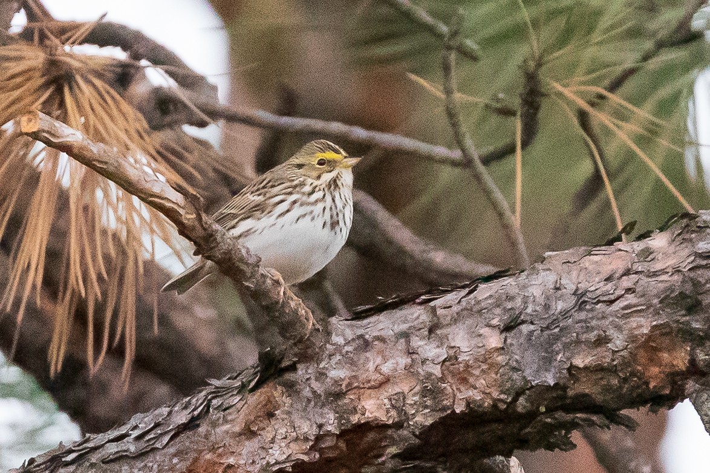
Q1. what is distance of the bird near (x=289, y=215) to the camera
Reply in plain English.
A1. Approximately 63.4 centimeters.

Q2. Find the distance between the spot at pixel (x=169, y=113) and the camera. Reply in plain English.
A2. Roughly 74.3 centimeters.

Q3. distance from camera to the spot at pixel (x=290, y=50)? Reply in plain English.
A3. The spot at pixel (x=290, y=50) sits about 74.6 centimeters away.

Q4. distance camera the spot at pixel (x=571, y=266)
Reply in plain English.
A4. Maybe 52.8 centimeters.

